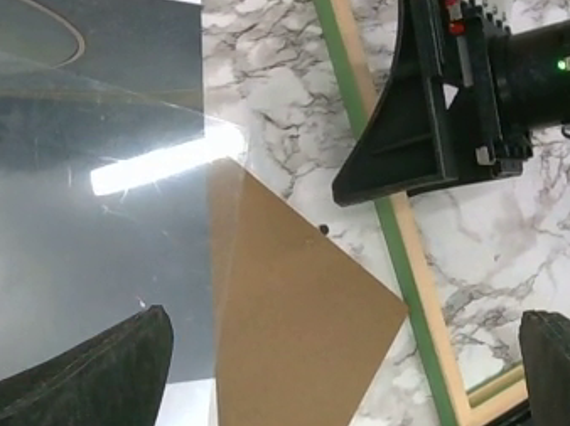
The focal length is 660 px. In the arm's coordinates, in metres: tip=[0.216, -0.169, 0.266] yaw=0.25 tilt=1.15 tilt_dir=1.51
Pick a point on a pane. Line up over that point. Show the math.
Pane: at (555, 238)
Going straight down, the gripper lands at: (105, 347)
Gap right in the image ≈ 0.360 m
Gap up in the image ≈ 0.098 m
Image right, in the arm's axes = (cos(yaw), sin(yaw)) = (cos(0.25), sin(0.25)) = (0.969, 0.247)
Image up, in the arm's axes = (-sin(yaw), cos(yaw)) = (-0.247, 0.969)
Move = gap right × image right + gap up × image up = 0.360 × (0.969, 0.247) + 0.098 × (-0.247, 0.969) = (0.325, 0.184) m
Goal = tip + move = (0.216, -0.169) + (0.325, 0.184) = (0.541, 0.015) m
Distance to move = √(0.325² + 0.184²) = 0.373 m
Already lined up (within 0.02 m)? 0.373 ≥ 0.02, so no
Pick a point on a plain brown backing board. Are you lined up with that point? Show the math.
Plain brown backing board: at (309, 322)
Going straight down, the gripper lands at: (105, 347)
Gap right in the image ≈ 0.122 m
Gap up in the image ≈ 0.018 m
Image right, in the arm's axes = (cos(yaw), sin(yaw)) = (cos(0.25), sin(0.25)) = (0.969, 0.247)
Image up, in the arm's axes = (-sin(yaw), cos(yaw)) = (-0.247, 0.969)
Move = gap right × image right + gap up × image up = 0.122 × (0.969, 0.247) + 0.018 × (-0.247, 0.969) = (0.114, 0.048) m
Goal = tip + move = (0.216, -0.169) + (0.114, 0.048) = (0.330, -0.121) m
Distance to move = √(0.114² + 0.048²) = 0.124 m
Lined up (within 0.02 m)? 0.124 ≥ 0.02, so no
